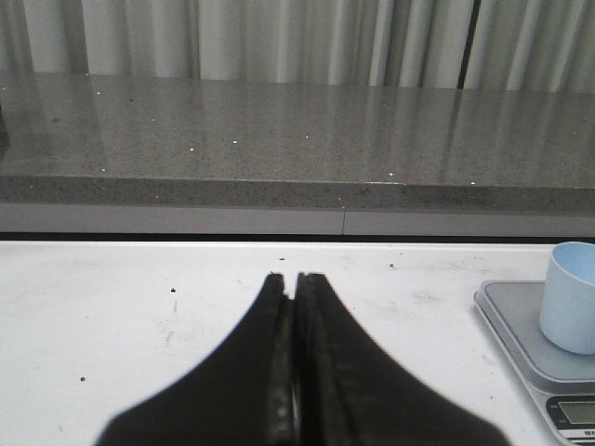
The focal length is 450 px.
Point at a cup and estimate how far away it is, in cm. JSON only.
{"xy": [567, 316], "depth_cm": 40.9}
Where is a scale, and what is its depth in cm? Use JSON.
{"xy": [556, 375], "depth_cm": 39.9}
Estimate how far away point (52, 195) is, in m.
0.609
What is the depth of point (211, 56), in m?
1.144
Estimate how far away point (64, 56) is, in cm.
114.0
